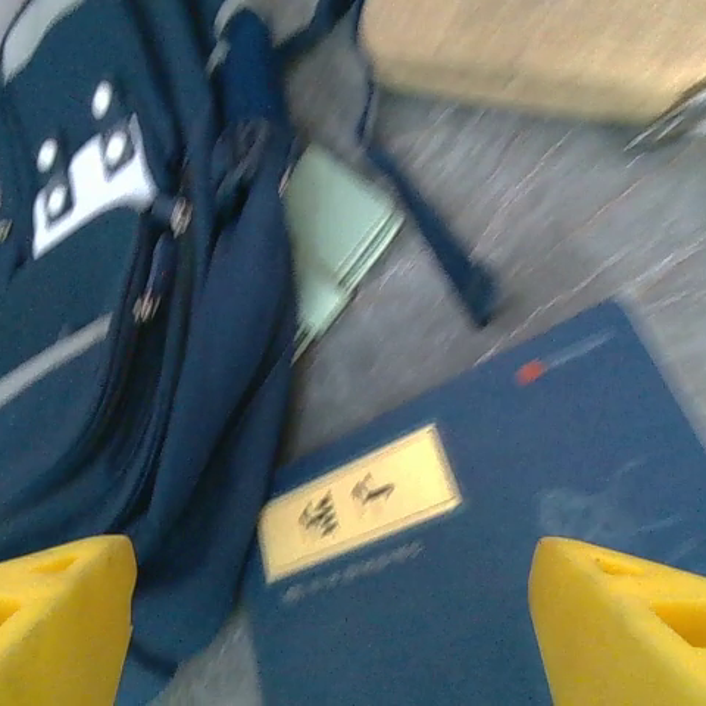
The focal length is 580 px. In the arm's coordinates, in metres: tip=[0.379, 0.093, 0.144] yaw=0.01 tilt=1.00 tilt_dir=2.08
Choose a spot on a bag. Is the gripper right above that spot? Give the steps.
Bag: pixel (78, 294)
Going straight down, the gripper lands at: (561, 568)
Offset right in the image ≈ -0.200 m
Offset up in the image ≈ 0.129 m
Image right, in the arm's axes = (cos(yaw), sin(yaw)) = (cos(0.01), sin(0.01)) = (1.000, 0.010)
Image up, in the arm's axes = (-sin(yaw), cos(yaw)) = (-0.010, 1.000)
Move = offset right × image right + offset up × image up = -0.200 × (1.000, 0.010) + 0.129 × (-0.010, 1.000) = (-0.201, 0.127) m
Goal = tip + move = (0.379, 0.093) + (-0.201, 0.127) = (0.178, 0.220) m
Distance to move = √((-0.201)² + 0.127²) = 0.238 m
Lined up (within 0.02 m)? 0.238 ≥ 0.02, so no
